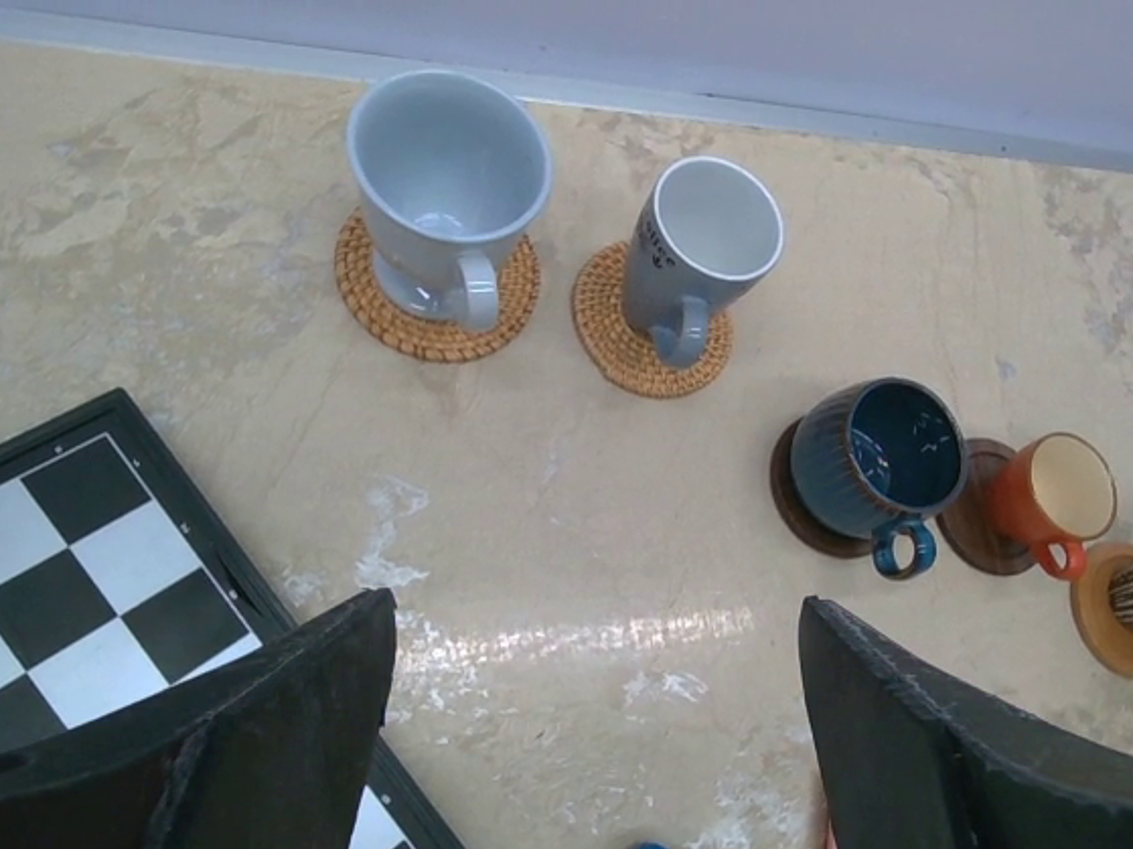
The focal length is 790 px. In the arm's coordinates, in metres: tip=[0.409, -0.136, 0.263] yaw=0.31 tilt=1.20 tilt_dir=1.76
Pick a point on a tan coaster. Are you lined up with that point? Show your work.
Tan coaster: pixel (430, 341)
Spot straight below the gripper: (456, 705)
Gap right in the picture ≈ -0.028 m
Gap up in the picture ≈ 0.181 m
Picture right, in the arm's axes = (cos(yaw), sin(yaw)) = (cos(0.31), sin(0.31)) = (0.952, 0.305)
Picture up, in the arm's axes = (-sin(yaw), cos(yaw)) = (-0.305, 0.952)
Move = gap right × picture right + gap up × picture up = -0.028 × (0.952, 0.305) + 0.181 × (-0.305, 0.952) = (-0.082, 0.164) m
New position = tip + move = (0.409, -0.136) + (-0.082, 0.164) = (0.327, 0.028) m
Distance to move = √((-0.082)² + 0.164²) = 0.183 m
Lined up (within 0.02 m)? 0.183 ≥ 0.02, so no
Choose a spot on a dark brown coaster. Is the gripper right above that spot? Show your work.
Dark brown coaster: pixel (988, 550)
Spot straight below the gripper: (456, 705)
Gap right in the picture ≈ 0.315 m
Gap up in the picture ≈ 0.100 m
Picture right, in the arm's axes = (cos(yaw), sin(yaw)) = (cos(0.31), sin(0.31)) = (0.952, 0.305)
Picture up, in the arm's axes = (-sin(yaw), cos(yaw)) = (-0.305, 0.952)
Move = gap right × picture right + gap up × picture up = 0.315 × (0.952, 0.305) + 0.100 × (-0.305, 0.952) = (0.269, 0.191) m
New position = tip + move = (0.409, -0.136) + (0.269, 0.191) = (0.678, 0.055) m
Distance to move = √(0.269² + 0.191²) = 0.330 m
Lined up (within 0.02 m)? 0.330 ≥ 0.02, so no
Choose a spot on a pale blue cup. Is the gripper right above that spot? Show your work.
Pale blue cup: pixel (452, 165)
Spot straight below the gripper: (456, 705)
Gap right in the picture ≈ -0.028 m
Gap up in the picture ≈ 0.244 m
Picture right, in the arm's axes = (cos(yaw), sin(yaw)) = (cos(0.31), sin(0.31)) = (0.952, 0.305)
Picture up, in the arm's axes = (-sin(yaw), cos(yaw)) = (-0.305, 0.952)
Move = gap right × picture right + gap up × picture up = -0.028 × (0.952, 0.305) + 0.244 × (-0.305, 0.952) = (-0.101, 0.224) m
New position = tip + move = (0.409, -0.136) + (-0.101, 0.224) = (0.308, 0.088) m
Distance to move = √((-0.101)² + 0.224²) = 0.246 m
Lined up (within 0.02 m)? 0.246 ≥ 0.02, so no
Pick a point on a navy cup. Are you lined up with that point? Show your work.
Navy cup: pixel (902, 426)
Spot straight below the gripper: (456, 705)
Gap right in the picture ≈ 0.231 m
Gap up in the picture ≈ 0.154 m
Picture right, in the arm's axes = (cos(yaw), sin(yaw)) = (cos(0.31), sin(0.31)) = (0.952, 0.305)
Picture up, in the arm's axes = (-sin(yaw), cos(yaw)) = (-0.305, 0.952)
Move = gap right × picture right + gap up × picture up = 0.231 × (0.952, 0.305) + 0.154 × (-0.305, 0.952) = (0.173, 0.217) m
New position = tip + move = (0.409, -0.136) + (0.173, 0.217) = (0.582, 0.081) m
Distance to move = √(0.173² + 0.217²) = 0.278 m
Lined up (within 0.02 m)? 0.278 ≥ 0.02, so no
